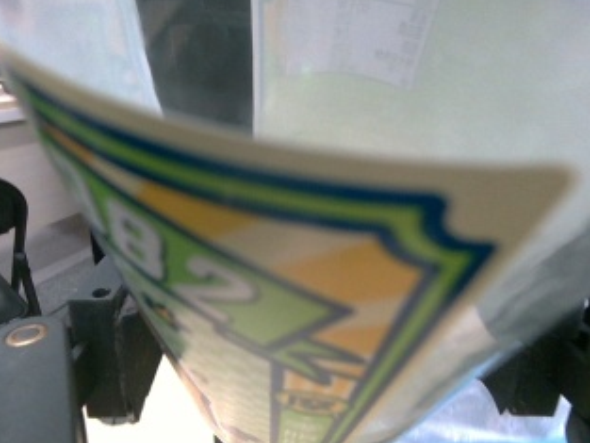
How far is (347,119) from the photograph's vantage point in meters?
0.14

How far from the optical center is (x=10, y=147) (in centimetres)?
135.7

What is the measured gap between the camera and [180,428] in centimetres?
40.8

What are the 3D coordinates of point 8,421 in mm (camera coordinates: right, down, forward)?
(-36, 25, 48)

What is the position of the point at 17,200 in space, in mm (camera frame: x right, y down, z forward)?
(-552, -41, 769)

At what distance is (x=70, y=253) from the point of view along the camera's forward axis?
181.6 centimetres

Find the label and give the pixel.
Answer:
(281, 278)

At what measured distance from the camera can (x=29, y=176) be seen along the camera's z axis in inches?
57.38

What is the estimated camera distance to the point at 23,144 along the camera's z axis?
1.40m

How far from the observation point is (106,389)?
73 millimetres

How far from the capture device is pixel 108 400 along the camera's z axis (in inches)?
2.88
